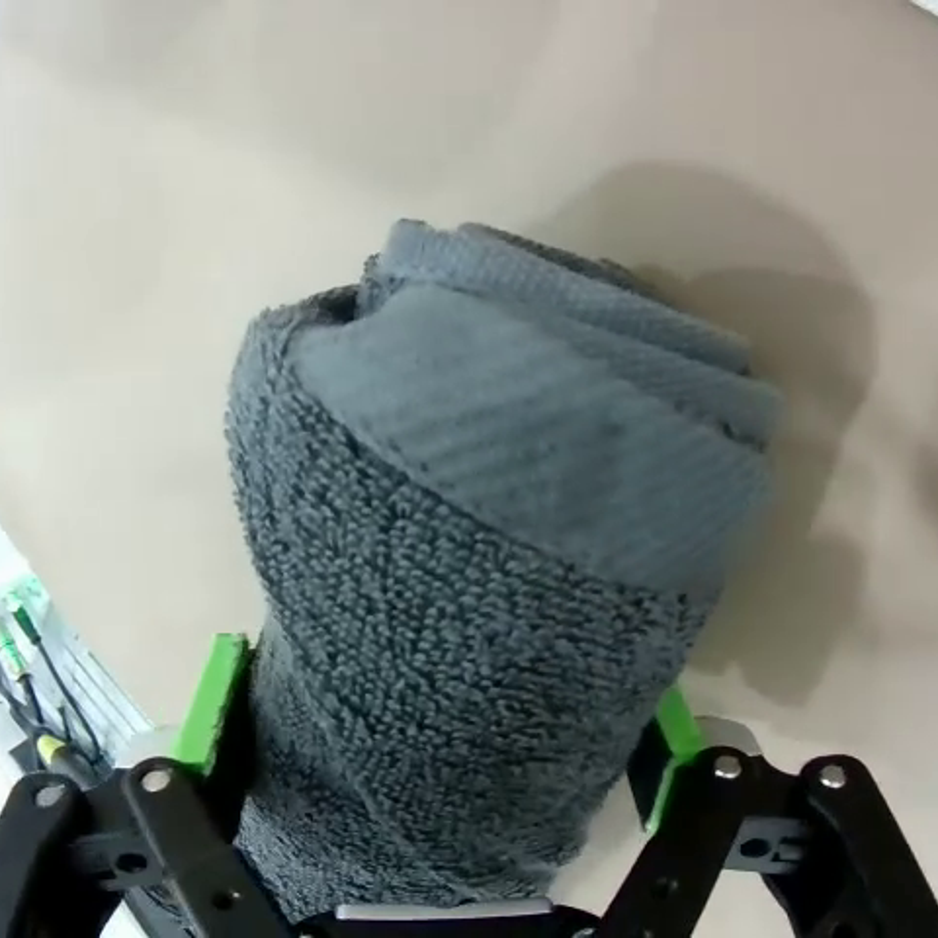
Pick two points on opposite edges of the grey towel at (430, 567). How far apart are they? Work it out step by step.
Actual size: about 6.3 cm
Edges: (260, 572), (725, 561)
Size in the image = sqrt((725 - 260)^2 + (572 - 561)^2) = 465 px
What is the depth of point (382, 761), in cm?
9.4
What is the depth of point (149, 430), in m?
0.222
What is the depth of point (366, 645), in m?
0.091
